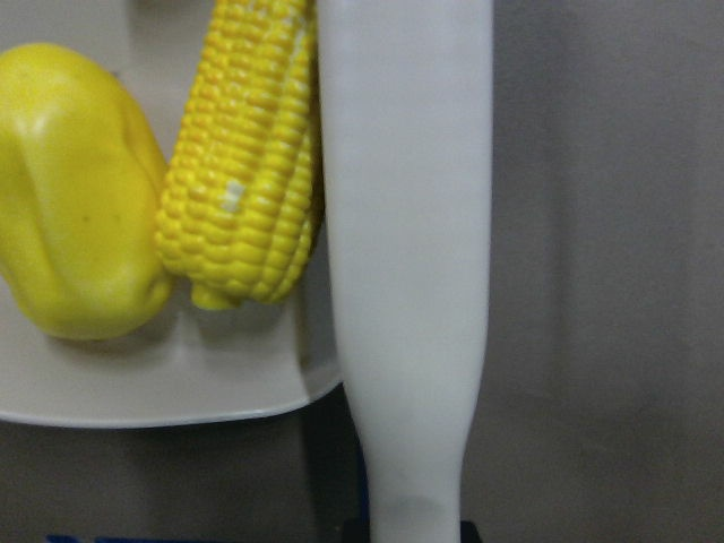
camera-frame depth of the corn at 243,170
The camera is separated from the corn at 243,170 by 146 millimetres.
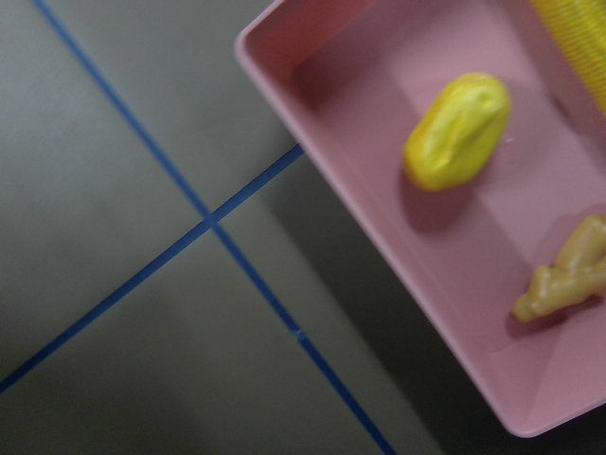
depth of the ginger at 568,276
The camera is separated from the ginger at 568,276 by 345 millimetres.
